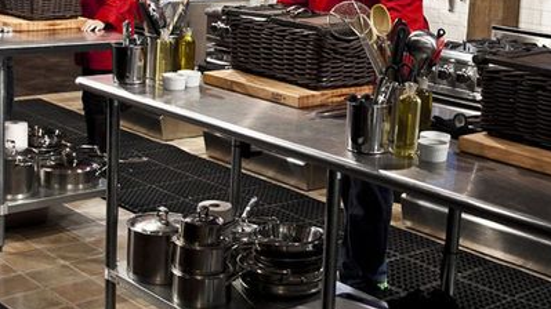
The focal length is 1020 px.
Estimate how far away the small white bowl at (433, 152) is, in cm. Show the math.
Endpoints: (417, 148), (449, 148)
Actual size ≈ 8.6 cm
Apparent size = 449 - 417 = 32 px
Depth = focal length * actual size / apparent size = 1020 * 8.6 / 32 = 274.1 cm
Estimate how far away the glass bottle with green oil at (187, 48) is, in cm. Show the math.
Endpoints: (186, 27), (187, 70)
Actual size ≈ 15.5 cm
Apparent size = sqrt((187 - 186)^2 + (70 - 27)^2) = 43 px
Depth = focal length * actual size / apparent size = 1020 * 15.5 / 43 = 367.7 cm
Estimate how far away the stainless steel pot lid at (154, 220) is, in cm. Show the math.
Endpoints: (128, 220), (179, 226)
Actual size ≈ 19.5 cm
Apparent size = sqrt((179 - 128)^2 + (226 - 220)^2) = 51 px
Depth = focal length * actual size / apparent size = 1020 * 19.5 / 51 = 390.0 cm
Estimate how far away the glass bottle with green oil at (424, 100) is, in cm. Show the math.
Endpoints: (423, 77), (427, 130)
Actual size ≈ 15.2 cm
Apparent size = sqrt((427 - 423)^2 + (130 - 77)^2) = 53 px
Depth = focal length * actual size / apparent size = 1020 * 15.2 / 53 = 292.5 cm
